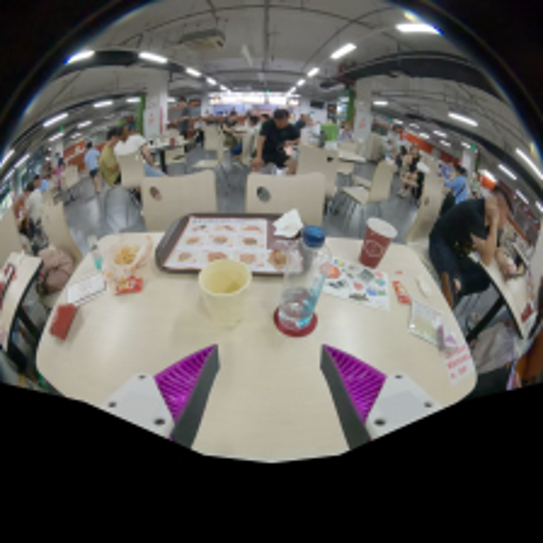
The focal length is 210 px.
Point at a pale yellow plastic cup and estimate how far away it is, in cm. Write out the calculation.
Position in the image: (224, 284)
Edge pixels: (225, 260), (225, 323)
Apparent size = 323 - 260 = 63 px
Physical size ≈ 11.8 cm
Distance from the camera = focal length * physical size / apparent size = 210 * 11.8 / 63 = 39.3 cm
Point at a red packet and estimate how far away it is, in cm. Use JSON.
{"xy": [403, 294], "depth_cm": 49.6}
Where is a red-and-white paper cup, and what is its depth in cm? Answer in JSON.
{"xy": [379, 233], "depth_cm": 49.3}
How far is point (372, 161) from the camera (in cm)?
567.1
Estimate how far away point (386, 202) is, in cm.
332.1
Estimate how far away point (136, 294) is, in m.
0.432
